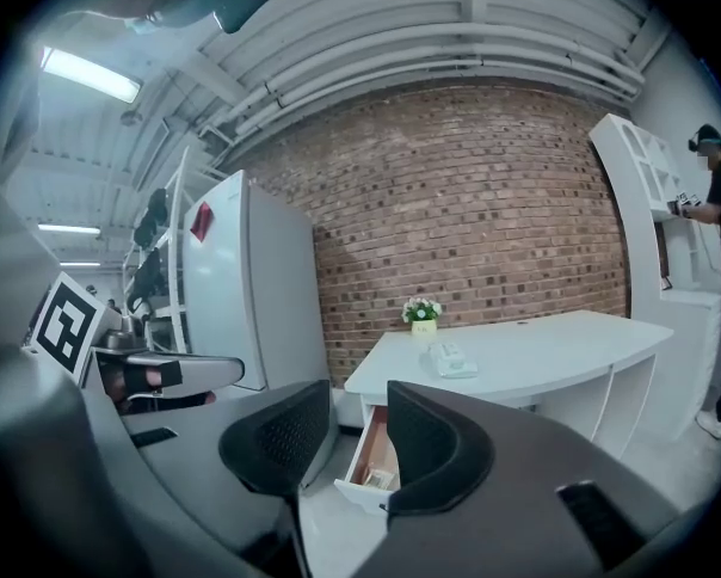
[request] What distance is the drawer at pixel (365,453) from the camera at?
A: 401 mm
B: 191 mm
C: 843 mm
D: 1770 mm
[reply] A
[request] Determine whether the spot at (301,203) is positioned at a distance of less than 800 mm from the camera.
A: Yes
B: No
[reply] B
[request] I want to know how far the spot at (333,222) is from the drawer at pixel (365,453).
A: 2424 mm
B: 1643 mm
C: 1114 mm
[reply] C
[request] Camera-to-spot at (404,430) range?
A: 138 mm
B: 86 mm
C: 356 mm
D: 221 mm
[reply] B
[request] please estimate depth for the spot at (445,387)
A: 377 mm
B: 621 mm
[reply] A
